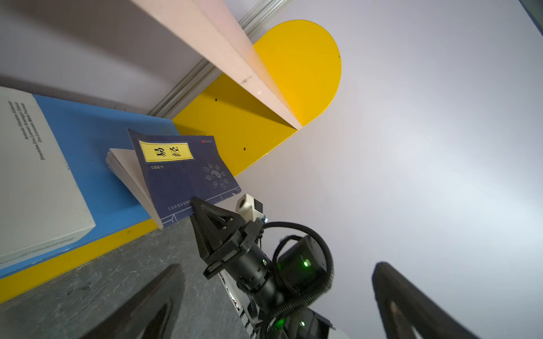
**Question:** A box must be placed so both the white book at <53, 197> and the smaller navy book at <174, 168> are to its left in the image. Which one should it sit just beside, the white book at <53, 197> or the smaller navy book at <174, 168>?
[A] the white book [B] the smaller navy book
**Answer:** B

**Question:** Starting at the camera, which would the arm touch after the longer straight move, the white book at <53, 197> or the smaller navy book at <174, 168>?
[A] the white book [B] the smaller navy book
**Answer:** B

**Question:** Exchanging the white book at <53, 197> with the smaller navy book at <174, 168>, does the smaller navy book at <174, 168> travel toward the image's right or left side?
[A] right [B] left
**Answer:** B

